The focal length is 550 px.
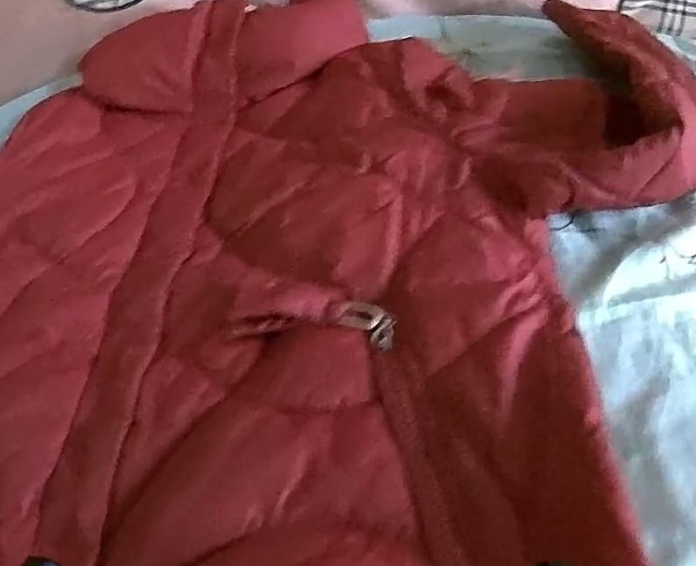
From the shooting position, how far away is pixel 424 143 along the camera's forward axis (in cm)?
33.9

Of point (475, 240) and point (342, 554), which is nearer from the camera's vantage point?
point (342, 554)

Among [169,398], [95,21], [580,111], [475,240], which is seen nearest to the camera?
[169,398]

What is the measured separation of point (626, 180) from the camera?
280 millimetres

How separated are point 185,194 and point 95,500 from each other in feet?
0.75

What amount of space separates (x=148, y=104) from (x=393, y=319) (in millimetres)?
328

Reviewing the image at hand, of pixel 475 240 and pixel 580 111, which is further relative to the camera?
pixel 580 111

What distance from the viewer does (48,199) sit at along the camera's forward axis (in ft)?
1.25

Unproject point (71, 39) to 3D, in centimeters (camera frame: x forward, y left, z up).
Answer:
(51.0, 29.1, 29.0)

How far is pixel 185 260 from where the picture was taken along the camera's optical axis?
1.056 feet

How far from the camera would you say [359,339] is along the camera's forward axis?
0.833 ft

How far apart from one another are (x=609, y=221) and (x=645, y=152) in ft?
0.22

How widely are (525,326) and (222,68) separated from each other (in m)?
0.35

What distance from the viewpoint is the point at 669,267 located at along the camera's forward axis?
286 millimetres

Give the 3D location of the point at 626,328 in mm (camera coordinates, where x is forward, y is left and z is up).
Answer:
(261, -148, -17)

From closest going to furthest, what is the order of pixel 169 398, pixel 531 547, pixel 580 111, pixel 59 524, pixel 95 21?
pixel 531 547, pixel 59 524, pixel 169 398, pixel 580 111, pixel 95 21

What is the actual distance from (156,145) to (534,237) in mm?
303

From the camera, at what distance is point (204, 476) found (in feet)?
0.67

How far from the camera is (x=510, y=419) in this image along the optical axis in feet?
0.66

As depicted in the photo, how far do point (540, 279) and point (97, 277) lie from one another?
0.853 feet

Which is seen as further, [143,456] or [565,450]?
[143,456]

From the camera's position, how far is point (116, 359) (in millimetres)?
269

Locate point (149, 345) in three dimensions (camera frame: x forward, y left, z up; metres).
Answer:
(0.272, 0.104, -0.031)
